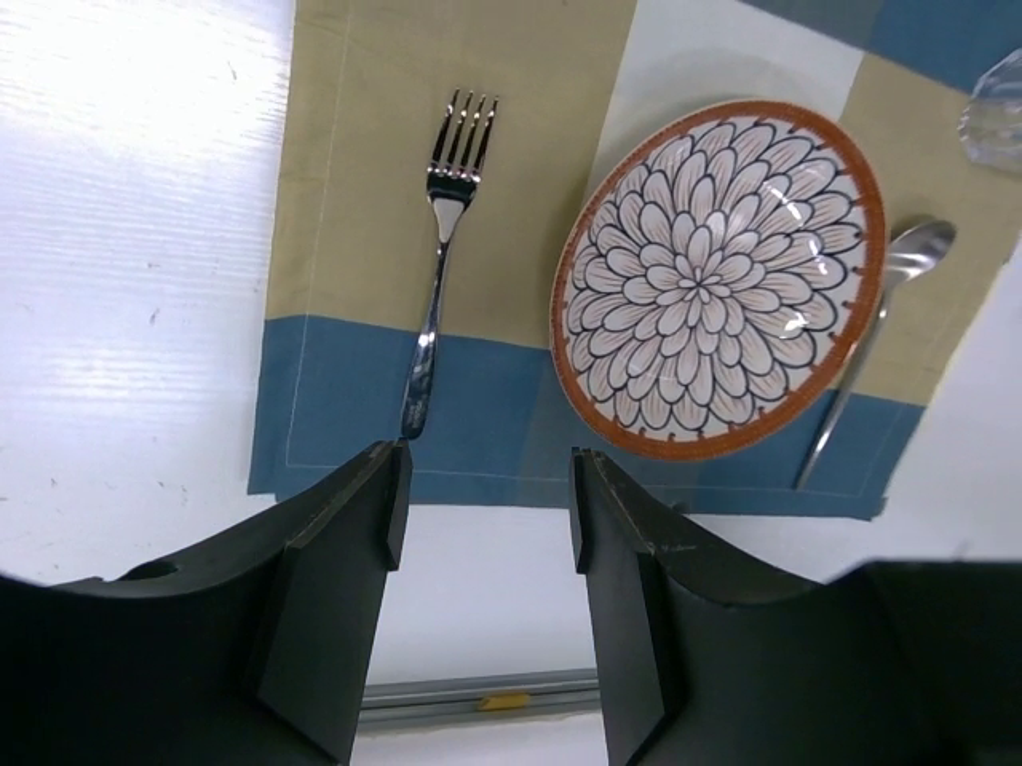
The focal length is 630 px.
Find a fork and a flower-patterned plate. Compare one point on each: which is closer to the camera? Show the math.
Fork: pixel (452, 182), depth ≈ 31.1 cm
Flower-patterned plate: pixel (722, 267), depth ≈ 37.0 cm
Comparison: 31.1 < 37.0
Closer: fork
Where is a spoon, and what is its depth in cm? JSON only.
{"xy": [920, 248], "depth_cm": 39.3}
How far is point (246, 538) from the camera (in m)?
0.089
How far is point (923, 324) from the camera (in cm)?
43.7
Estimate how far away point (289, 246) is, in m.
0.304
